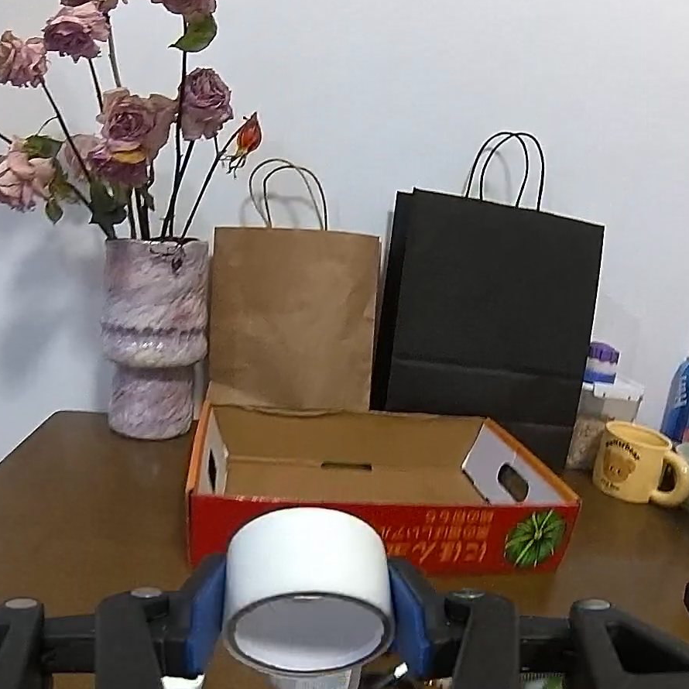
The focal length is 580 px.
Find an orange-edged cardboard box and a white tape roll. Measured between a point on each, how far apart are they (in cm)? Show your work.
Orange-edged cardboard box: at (400, 483), depth ≈ 64.0 cm
White tape roll: at (293, 594), depth ≈ 12.3 cm
Difference in the image plane ≈ 10.8 cm
Depth difference = 64.0 − 12.3 = 51.7 cm
Straight-line distance = √(difference in the image plane² + depth difference²) = √(10.8² + 51.7²) = 52.8 cm
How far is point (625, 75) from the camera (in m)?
0.64
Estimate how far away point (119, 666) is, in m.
0.07
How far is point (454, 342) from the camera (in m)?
0.66
